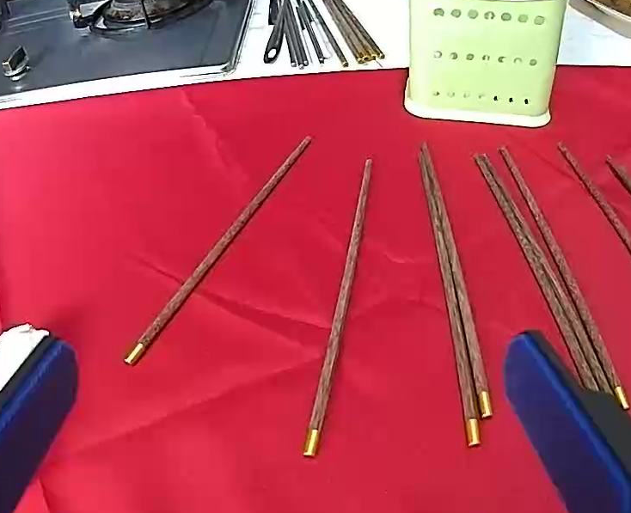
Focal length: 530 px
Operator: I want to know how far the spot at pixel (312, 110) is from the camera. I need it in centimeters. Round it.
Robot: The spot at pixel (312, 110) sits 50 cm from the camera.
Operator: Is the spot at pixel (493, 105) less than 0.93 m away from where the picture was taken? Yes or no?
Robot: Yes.
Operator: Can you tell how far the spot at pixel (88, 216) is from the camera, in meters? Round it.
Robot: Along the camera's viewing axis, the spot at pixel (88, 216) is 0.42 m out.
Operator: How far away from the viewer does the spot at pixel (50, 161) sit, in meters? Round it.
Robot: The estimated depth of the spot at pixel (50, 161) from the camera is 0.48 m.
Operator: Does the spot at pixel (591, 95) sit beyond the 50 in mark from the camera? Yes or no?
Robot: No.
